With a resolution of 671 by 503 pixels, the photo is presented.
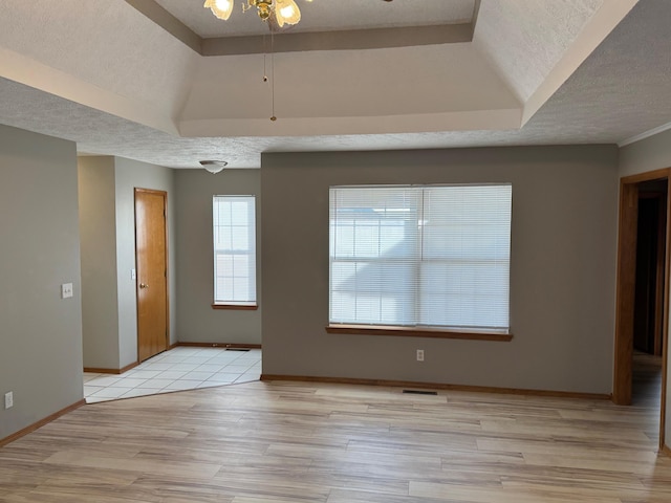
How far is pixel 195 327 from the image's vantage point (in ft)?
21.4

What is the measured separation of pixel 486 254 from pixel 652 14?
3057mm

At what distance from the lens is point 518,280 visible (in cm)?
446

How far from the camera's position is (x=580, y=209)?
4.34 meters

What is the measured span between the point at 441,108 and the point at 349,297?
81.3 inches

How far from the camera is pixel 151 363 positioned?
569 centimetres

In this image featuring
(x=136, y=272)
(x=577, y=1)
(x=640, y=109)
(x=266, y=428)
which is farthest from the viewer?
(x=136, y=272)

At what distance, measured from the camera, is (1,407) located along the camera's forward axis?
348cm

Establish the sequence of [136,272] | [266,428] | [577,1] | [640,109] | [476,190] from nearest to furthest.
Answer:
1. [577,1]
2. [640,109]
3. [266,428]
4. [476,190]
5. [136,272]

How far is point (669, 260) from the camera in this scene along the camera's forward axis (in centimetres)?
342

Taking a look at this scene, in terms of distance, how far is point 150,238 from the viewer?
5.86 m

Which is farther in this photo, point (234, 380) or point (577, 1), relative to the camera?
point (234, 380)

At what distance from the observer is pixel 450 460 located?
128 inches

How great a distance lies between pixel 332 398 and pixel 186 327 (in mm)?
2943

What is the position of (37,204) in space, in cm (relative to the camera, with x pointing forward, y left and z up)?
(377, 234, 37)

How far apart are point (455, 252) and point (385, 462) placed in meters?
2.11

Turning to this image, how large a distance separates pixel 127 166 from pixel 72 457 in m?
3.16

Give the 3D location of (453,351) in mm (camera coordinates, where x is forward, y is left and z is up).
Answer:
(4625, -1136, -964)

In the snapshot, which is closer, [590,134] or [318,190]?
[590,134]

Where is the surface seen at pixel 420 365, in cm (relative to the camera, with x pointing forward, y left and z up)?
(470, -84, -111)

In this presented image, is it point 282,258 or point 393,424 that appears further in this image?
point 282,258

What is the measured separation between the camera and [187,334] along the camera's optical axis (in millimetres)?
6539

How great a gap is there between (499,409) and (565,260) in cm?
147
